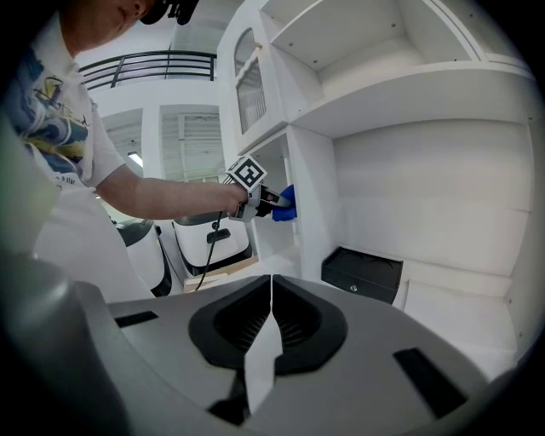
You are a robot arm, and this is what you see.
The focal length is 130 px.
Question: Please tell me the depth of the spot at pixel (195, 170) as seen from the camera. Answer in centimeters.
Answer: 305 centimetres

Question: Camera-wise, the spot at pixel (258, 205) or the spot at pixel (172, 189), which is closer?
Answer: the spot at pixel (172, 189)

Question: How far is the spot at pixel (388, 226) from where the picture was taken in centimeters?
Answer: 34 centimetres

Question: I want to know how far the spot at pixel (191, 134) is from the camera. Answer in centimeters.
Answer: 210 centimetres

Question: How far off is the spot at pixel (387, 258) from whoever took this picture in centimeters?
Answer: 34 centimetres

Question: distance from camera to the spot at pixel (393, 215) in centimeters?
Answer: 32 centimetres

